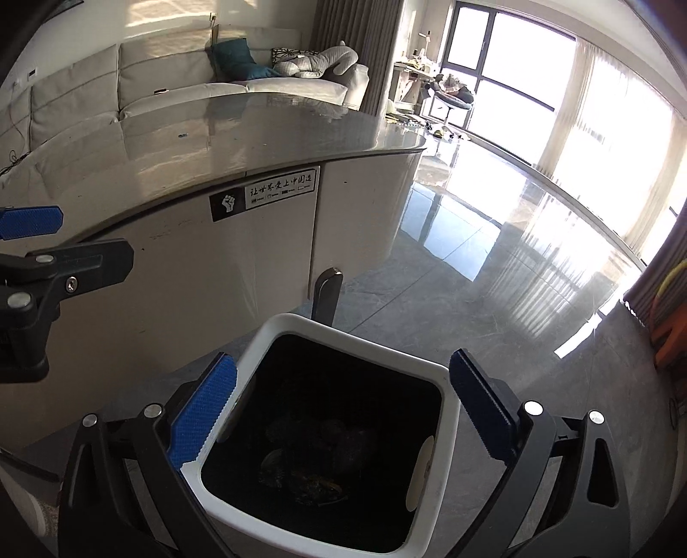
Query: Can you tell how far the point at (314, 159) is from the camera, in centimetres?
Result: 24.3
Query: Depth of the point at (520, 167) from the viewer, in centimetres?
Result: 255.6
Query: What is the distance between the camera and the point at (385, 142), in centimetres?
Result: 32.3
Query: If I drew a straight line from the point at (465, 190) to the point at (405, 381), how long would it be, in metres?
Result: 1.516
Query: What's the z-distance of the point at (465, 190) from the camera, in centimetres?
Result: 142.2
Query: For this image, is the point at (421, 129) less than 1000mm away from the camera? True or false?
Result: False.
